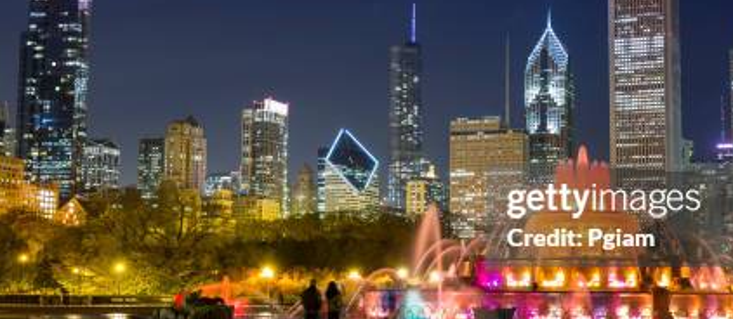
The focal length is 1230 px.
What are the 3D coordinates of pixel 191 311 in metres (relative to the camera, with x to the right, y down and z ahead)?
(-6.18, 5.38, 43.92)

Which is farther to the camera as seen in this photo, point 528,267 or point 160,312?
point 528,267

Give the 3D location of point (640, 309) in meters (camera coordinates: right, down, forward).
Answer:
(11.43, 6.28, 51.40)

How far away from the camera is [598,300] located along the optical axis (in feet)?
171

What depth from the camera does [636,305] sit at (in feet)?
169

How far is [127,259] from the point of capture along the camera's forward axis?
7454 centimetres

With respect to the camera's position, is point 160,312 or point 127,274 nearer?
point 160,312

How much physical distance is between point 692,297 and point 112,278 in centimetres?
3717

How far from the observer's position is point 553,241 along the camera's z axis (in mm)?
63407

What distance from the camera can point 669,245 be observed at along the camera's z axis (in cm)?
6357

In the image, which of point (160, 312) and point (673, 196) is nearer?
point (160, 312)

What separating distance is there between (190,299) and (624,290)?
19.9 meters

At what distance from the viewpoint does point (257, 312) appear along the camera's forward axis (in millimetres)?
59473

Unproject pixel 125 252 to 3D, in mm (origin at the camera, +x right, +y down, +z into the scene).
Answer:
(-14533, 5612, 74912)

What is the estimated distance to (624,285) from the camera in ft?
194

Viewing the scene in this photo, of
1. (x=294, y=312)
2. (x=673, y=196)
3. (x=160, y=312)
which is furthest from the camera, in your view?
(x=673, y=196)

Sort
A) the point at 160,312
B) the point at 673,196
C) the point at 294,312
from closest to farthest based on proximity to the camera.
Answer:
the point at 160,312 → the point at 294,312 → the point at 673,196

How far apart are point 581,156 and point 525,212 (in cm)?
790

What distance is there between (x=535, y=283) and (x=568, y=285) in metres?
1.63

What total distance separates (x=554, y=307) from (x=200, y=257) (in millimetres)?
29934

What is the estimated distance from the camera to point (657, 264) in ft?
199

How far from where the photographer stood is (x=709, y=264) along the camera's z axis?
211ft

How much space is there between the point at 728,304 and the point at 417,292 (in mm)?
13237
